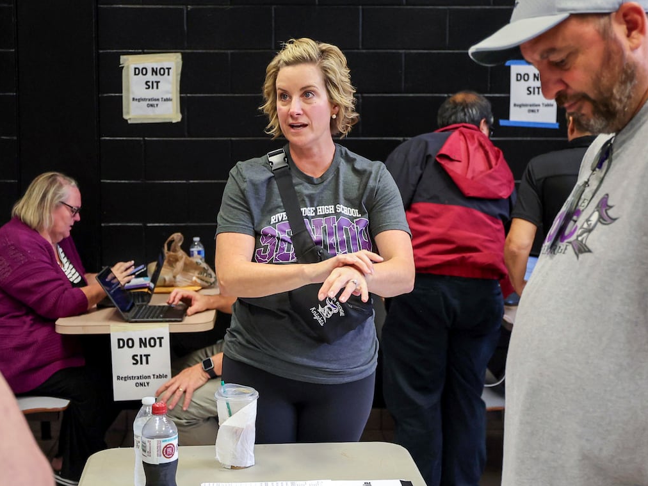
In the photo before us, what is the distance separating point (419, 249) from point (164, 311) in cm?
115

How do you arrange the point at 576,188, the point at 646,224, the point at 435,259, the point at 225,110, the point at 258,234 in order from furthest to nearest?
the point at 225,110 > the point at 435,259 > the point at 258,234 > the point at 576,188 > the point at 646,224

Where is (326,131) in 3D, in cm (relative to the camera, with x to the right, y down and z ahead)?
(1, -31, 232)

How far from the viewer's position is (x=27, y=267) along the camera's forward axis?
348cm

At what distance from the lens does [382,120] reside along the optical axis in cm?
453

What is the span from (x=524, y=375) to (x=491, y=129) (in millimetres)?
3442

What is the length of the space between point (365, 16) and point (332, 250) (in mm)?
2570

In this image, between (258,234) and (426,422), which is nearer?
(258,234)

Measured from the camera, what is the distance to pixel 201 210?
4.48m

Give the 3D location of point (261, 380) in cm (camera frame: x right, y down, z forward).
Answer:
(-17, 37, 220)

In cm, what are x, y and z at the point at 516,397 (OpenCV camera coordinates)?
(30, 24, 131)

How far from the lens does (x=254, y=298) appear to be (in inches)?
86.2

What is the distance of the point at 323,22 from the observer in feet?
14.6

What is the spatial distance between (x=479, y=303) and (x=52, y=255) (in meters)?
1.88

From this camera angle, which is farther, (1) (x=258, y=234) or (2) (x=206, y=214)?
(2) (x=206, y=214)

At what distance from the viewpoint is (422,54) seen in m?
4.52

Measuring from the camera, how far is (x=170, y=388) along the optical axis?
115 inches

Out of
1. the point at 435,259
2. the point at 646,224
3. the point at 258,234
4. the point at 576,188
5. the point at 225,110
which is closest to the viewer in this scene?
the point at 646,224

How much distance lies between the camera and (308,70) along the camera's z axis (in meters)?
2.31

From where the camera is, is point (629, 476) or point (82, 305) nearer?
point (629, 476)

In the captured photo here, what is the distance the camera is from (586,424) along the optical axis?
120 cm

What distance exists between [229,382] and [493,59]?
1.23 metres

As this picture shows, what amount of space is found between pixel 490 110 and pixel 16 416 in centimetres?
324
